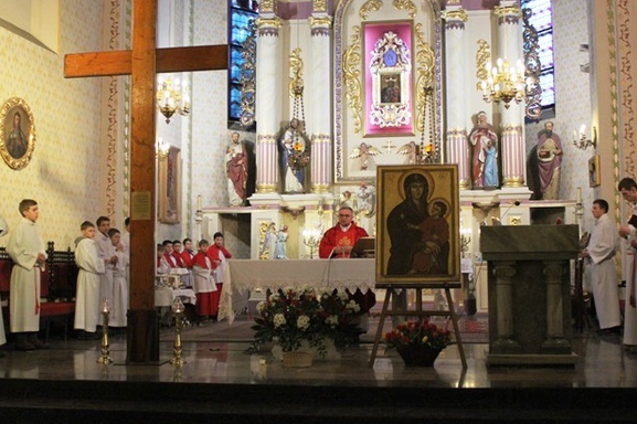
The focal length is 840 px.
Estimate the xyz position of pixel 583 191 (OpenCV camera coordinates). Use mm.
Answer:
(5840, -451, 18366)

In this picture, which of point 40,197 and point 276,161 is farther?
point 276,161

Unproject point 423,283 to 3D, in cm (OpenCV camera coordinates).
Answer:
(92, 62, 732)

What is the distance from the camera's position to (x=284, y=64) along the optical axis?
20189 millimetres

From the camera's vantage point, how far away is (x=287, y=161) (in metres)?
19.3

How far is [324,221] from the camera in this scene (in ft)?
62.7

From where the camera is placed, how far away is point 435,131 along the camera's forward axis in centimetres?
1927

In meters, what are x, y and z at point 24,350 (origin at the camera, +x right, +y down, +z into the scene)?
(-3.27, 1.54, 9.38)

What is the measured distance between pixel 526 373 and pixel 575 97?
13539 millimetres

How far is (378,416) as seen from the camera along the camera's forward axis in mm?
5666

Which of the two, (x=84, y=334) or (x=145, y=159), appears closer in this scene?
(x=145, y=159)

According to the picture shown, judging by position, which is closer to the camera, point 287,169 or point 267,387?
point 267,387

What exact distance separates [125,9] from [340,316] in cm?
855

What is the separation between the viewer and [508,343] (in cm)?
741

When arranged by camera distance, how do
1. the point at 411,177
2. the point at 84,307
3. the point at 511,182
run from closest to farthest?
the point at 411,177 → the point at 84,307 → the point at 511,182

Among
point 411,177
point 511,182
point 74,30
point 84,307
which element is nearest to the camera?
point 411,177

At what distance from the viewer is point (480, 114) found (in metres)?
18.8

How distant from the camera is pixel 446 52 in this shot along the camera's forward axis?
19318 millimetres

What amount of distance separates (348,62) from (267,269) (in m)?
11.4

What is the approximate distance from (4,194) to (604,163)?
8.68 meters

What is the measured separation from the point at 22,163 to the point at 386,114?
33.4 ft

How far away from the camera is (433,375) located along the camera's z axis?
676 cm

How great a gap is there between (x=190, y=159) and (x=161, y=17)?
332 cm
